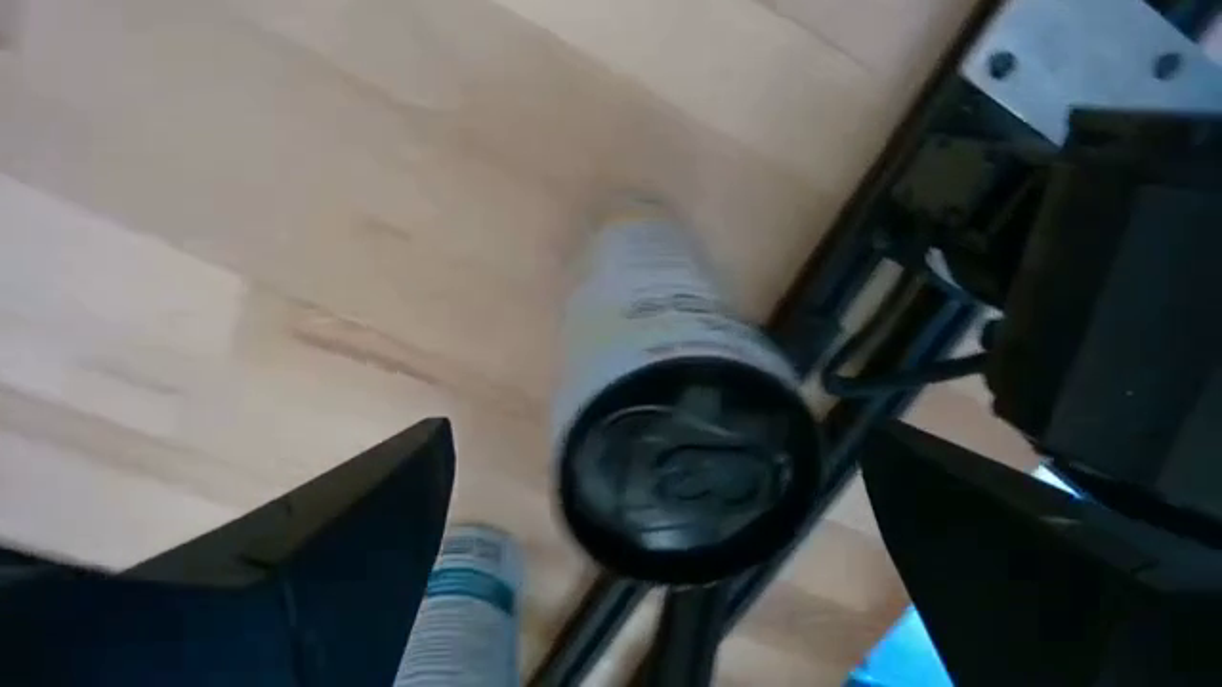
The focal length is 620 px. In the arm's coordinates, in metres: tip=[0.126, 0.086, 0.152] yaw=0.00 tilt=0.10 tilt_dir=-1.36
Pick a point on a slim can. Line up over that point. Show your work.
Slim can: at (680, 413)
Where the gripper would land: (665, 419)
Offset right in the picture ~ 0.003 m
Offset up in the picture ~ 0.001 m
Picture right, in the arm's axes = (cos(yaw), sin(yaw)) = (cos(0.00), sin(0.00)) = (1.000, 0.000)
Picture up, in the arm's axes = (-sin(yaw), cos(yaw)) = (0.000, 1.000)
Move = offset right * picture right + offset up * picture up = 0.003 * (1.000, 0.000) + 0.001 * (0.000, 1.000) = (0.003, 0.001) m
Target = tip + move = (0.126, 0.086) + (0.003, 0.001) = (0.129, 0.087) m
Length of the move = sqrt(0.003**2 + 0.001**2) = 0.003 m
Already lined up (within 0.02 m)? 0.003 < 0.02, so yes
